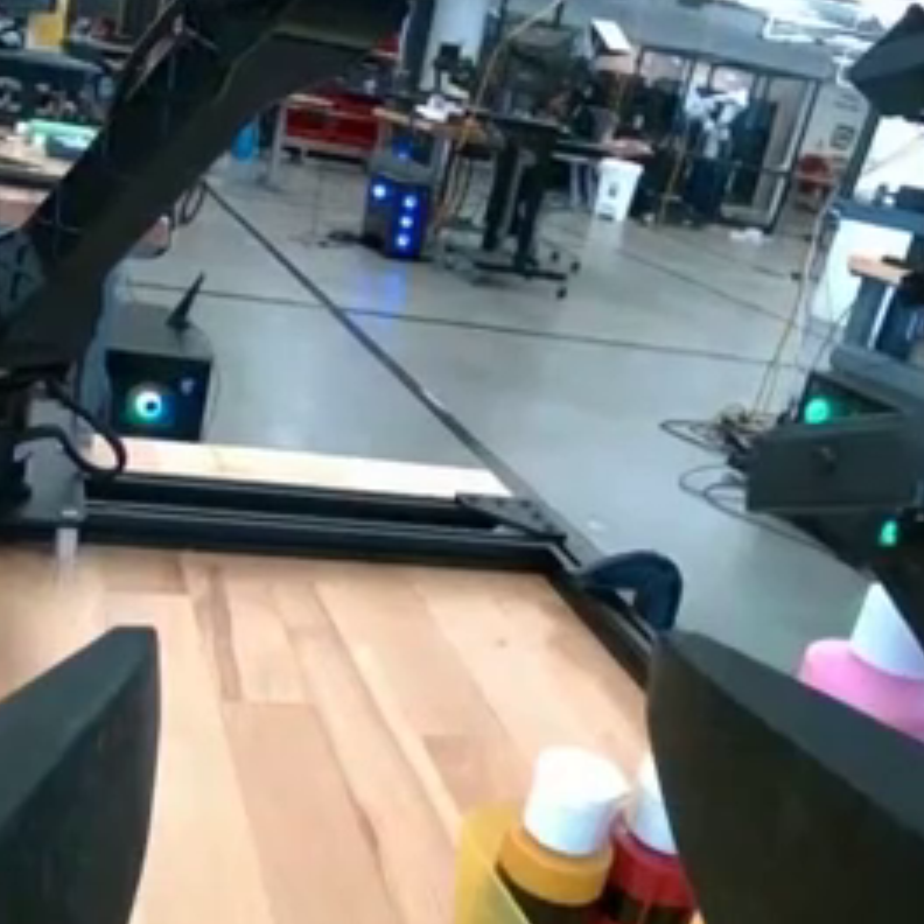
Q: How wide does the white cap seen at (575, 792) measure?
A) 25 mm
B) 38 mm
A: A) 25 mm
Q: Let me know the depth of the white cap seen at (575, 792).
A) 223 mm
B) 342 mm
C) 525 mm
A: B) 342 mm
